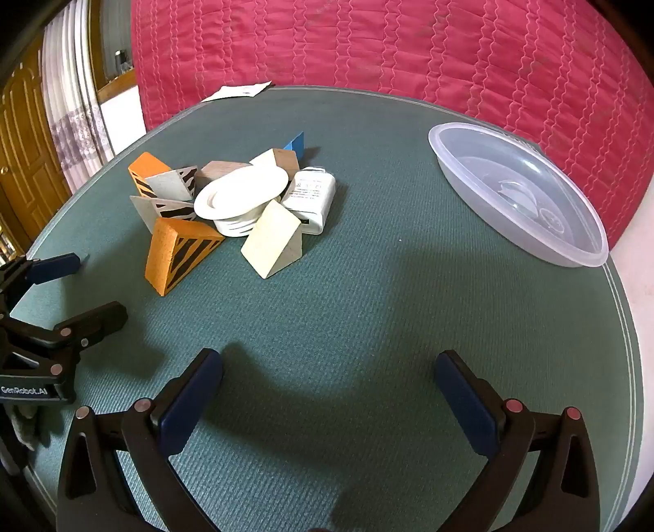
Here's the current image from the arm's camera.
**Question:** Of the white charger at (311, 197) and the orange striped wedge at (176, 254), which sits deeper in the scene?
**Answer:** The white charger

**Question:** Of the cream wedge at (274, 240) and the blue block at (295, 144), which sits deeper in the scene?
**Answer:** The blue block

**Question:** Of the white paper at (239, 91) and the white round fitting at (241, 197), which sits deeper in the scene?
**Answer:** The white paper

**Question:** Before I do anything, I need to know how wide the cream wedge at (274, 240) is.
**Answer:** Around 3.9 centimetres

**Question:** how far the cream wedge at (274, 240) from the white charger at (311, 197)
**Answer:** Around 3.9 centimetres

